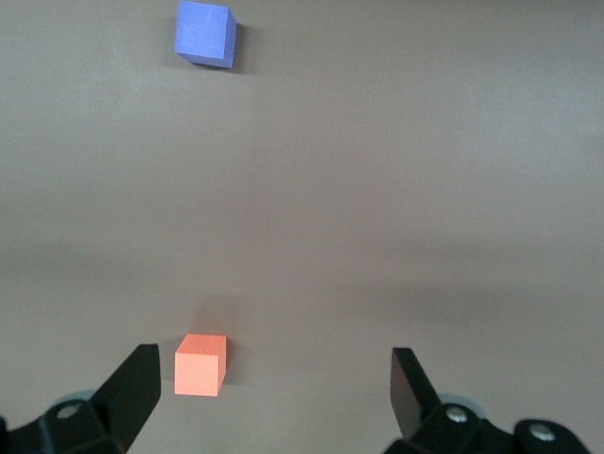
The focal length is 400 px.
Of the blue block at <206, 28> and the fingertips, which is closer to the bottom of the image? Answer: the fingertips
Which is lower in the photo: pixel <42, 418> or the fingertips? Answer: pixel <42, 418>
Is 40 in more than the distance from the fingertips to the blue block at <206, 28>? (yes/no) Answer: yes
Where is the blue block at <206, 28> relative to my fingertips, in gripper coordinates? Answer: left: 4.1 in, then up: 9.5 in, then forward: 13.3 in
